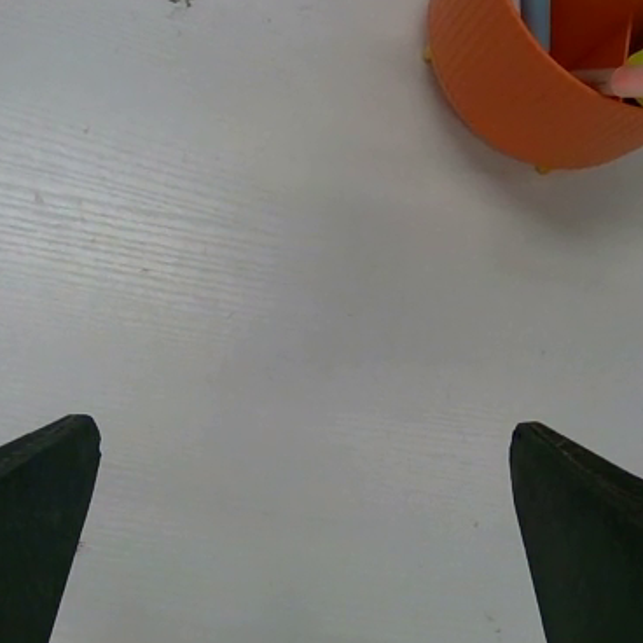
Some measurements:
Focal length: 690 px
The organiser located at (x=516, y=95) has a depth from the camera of 31 centimetres.
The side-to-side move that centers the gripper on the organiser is 9 centimetres right.
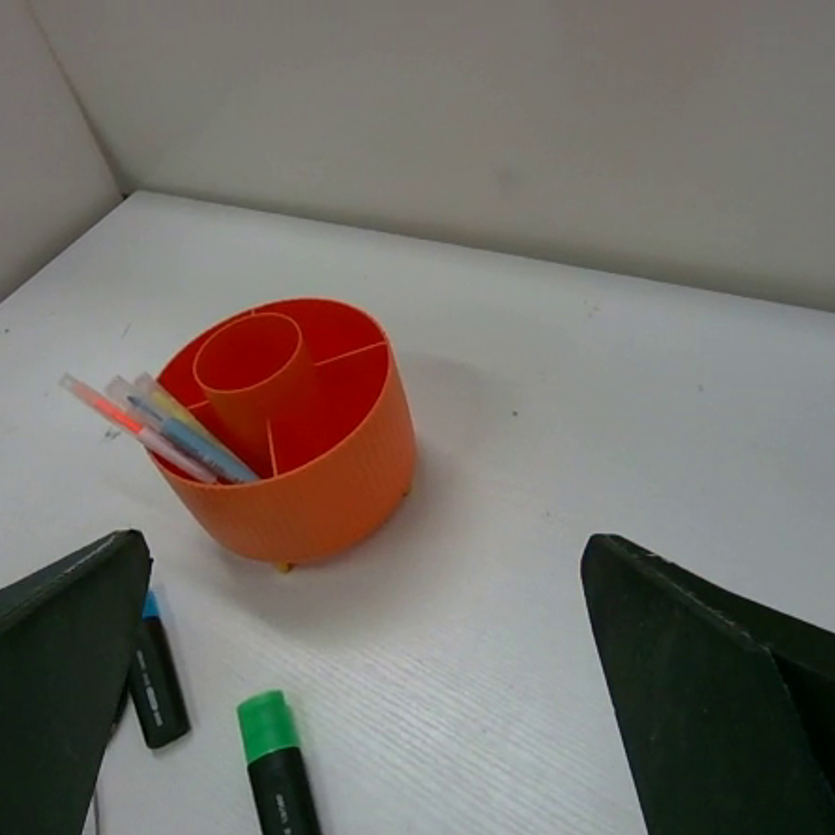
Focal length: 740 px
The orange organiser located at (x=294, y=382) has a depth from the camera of 39 centimetres.
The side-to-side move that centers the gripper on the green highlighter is 4 centimetres left.
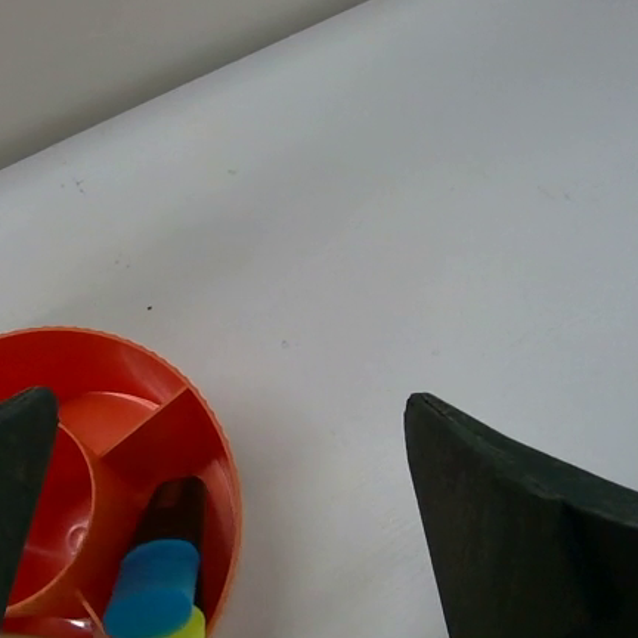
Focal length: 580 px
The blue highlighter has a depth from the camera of 17 centimetres.
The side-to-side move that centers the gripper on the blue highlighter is 2 centimetres left.
